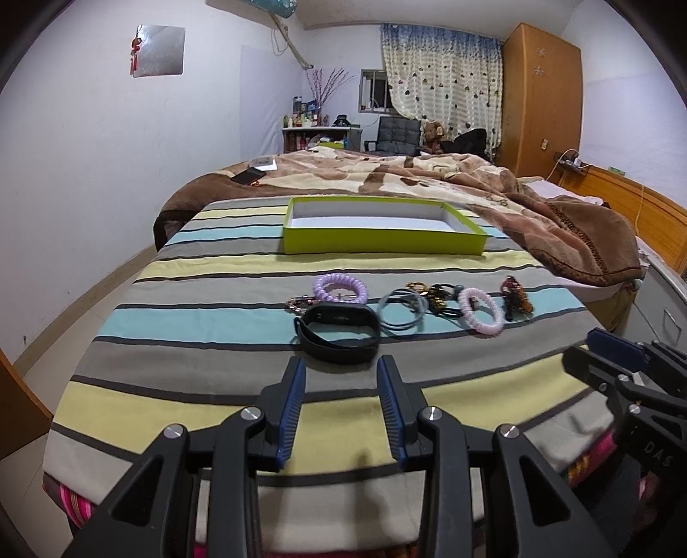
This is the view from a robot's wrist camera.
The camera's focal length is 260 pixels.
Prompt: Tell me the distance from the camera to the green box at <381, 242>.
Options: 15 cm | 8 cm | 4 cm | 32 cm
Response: 32 cm

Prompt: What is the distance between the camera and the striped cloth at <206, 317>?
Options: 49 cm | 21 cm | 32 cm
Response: 21 cm

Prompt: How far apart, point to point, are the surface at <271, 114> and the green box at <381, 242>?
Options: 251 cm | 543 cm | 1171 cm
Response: 251 cm

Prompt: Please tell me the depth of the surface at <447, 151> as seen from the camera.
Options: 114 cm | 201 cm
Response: 201 cm

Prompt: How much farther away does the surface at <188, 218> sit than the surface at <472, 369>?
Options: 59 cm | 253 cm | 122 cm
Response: 59 cm

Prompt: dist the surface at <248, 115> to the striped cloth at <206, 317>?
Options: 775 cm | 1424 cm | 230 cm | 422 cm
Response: 230 cm

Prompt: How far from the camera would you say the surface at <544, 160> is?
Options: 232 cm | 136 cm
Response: 136 cm

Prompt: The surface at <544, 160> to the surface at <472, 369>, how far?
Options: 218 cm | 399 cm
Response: 218 cm

